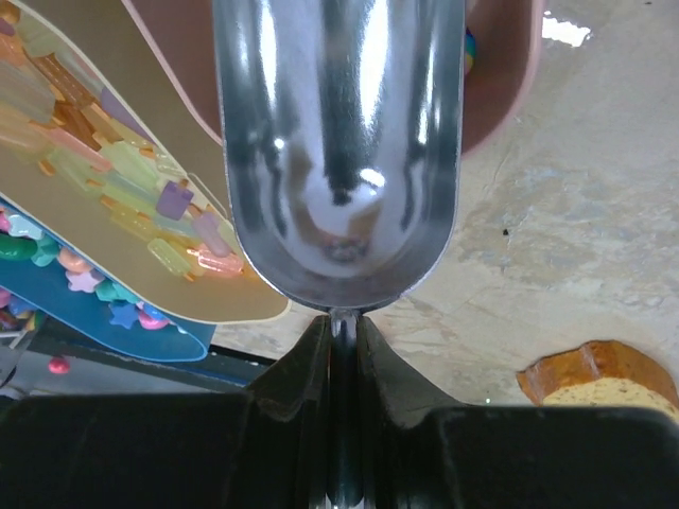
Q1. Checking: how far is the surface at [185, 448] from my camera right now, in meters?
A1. Estimated at 0.031m.

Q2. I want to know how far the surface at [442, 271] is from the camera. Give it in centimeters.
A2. It's about 24.7cm away.

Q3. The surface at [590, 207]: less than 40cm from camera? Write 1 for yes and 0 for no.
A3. 1

